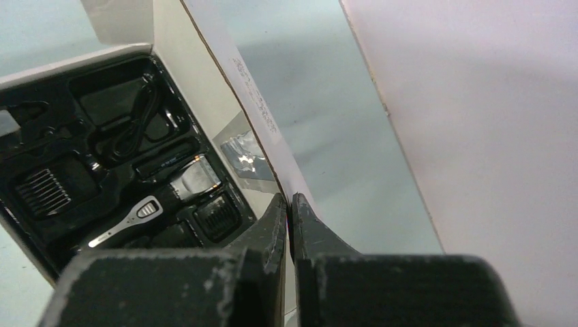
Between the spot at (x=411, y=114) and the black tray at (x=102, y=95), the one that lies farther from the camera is the spot at (x=411, y=114).
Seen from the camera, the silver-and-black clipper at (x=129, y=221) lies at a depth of 12.3 inches.
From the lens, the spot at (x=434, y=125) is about 24.2 inches away.
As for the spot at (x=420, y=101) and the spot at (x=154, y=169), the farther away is the spot at (x=420, y=101).
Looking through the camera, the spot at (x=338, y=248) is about 3.1 inches away.
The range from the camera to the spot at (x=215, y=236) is 14.1 inches.
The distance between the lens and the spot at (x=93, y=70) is 12.4 inches.
